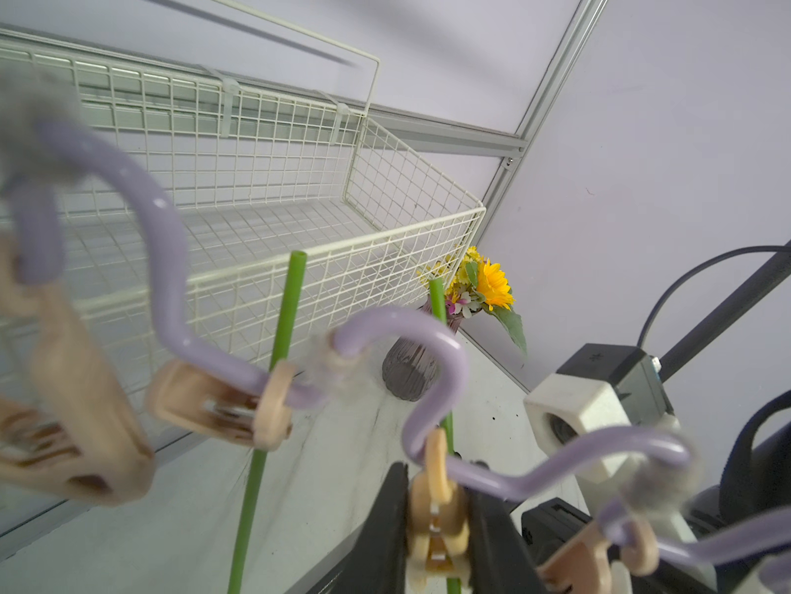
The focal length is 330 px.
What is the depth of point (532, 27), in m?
0.478
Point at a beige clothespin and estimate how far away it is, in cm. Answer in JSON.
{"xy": [575, 568], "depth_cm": 13.3}
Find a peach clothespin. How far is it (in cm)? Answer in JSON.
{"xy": [437, 514], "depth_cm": 7.5}
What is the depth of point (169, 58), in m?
0.201
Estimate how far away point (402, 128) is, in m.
0.368
